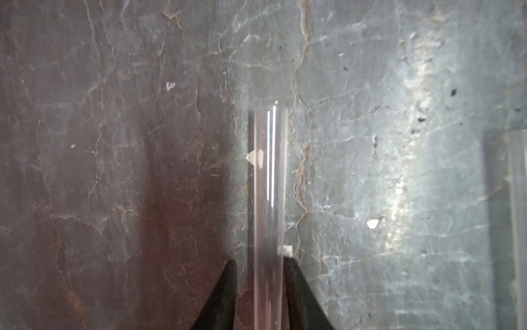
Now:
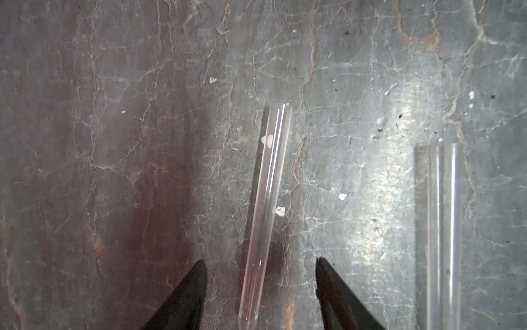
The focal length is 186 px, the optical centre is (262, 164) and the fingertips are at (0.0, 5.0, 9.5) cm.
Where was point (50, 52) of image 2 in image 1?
out of view
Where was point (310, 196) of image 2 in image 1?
[325, 228]
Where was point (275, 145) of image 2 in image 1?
[270, 165]
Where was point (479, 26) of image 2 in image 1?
out of view
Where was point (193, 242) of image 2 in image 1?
[182, 297]
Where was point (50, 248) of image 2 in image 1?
[31, 312]
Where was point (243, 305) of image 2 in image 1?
out of view
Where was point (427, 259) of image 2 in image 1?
[515, 302]
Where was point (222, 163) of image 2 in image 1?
[200, 195]
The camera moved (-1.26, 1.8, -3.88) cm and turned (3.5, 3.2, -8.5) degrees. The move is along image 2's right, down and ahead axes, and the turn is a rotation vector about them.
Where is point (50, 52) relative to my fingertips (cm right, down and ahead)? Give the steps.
In image 1: out of view, so can't triangulate
Estimated depth ~ 16.3 cm
Right of the camera ~ -18.6 cm
Down from the camera ~ -9.2 cm
From the fingertips = (right, down, depth) - fingertips = (-18.6, -9.2, 16.3) - (0.0, 5.0, 9.5) = (-18.6, -14.2, 6.8) cm
Would closing now pinch that exact spot? no
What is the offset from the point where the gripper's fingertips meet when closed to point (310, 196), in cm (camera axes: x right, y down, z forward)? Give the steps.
In image 1: (325, 228)
Lens distortion: small
With the camera's turn undone = (325, 228) rotated by (-3.5, -3.2, 8.5) degrees = (304, 248)
Shift in y = 248 - 196 = 52 px
Pixels from centre = 248 - 164 = 84 px
Depth = (focal length * move down - pixels from centre * move ahead) / shift = (186 * 1.8 - 84 * (-3.88)) / 52 = (334.8 - (-325.92)) / 52 = 660.72 / 52 = 12.7 cm
Right of the camera = (x - centre x) * depth / focal length = (310 - 262) * 12.7 / 186 = 3.3 cm
Down from the camera = (y - centre y) * depth / focal length = (196 - 164) * 12.7 / 186 = 2.2 cm
From the fingertips = (right, down, depth) - fingertips = (3.3, 2.2, 12.7) - (0.0, 5.0, 9.5) = (3.3, -2.8, 3.2) cm
Would closing now pinch that exact spot? no
